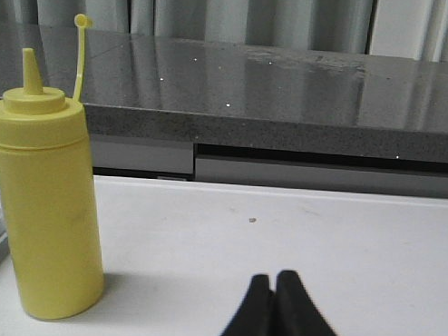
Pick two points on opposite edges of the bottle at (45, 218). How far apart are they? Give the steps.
Actual span ≈ 18.5 cm
Edge pixels: (38, 69), (50, 319)
Apparent span = √((50 − 38)² + (319 − 69)²) = 250 px
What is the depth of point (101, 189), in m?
0.558
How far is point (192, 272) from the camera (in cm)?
42.1
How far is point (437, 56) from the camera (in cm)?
111.1
